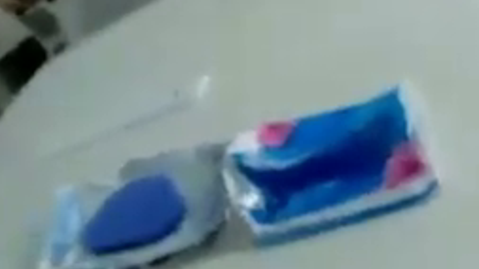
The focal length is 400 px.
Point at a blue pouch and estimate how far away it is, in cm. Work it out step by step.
Position in the image: (336, 167)
Endpoints: (230, 195), (421, 141)
Size in the image = sqrt((421 - 230)^2 + (195 - 141)^2) = 198 px
Real size ≈ 13.4 cm
Depth = focal length * real size / size in the image = 400 * 13.4 / 198 = 27.1 cm
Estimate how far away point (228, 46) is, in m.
0.52
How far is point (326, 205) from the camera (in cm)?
25.3
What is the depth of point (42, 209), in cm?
45.4
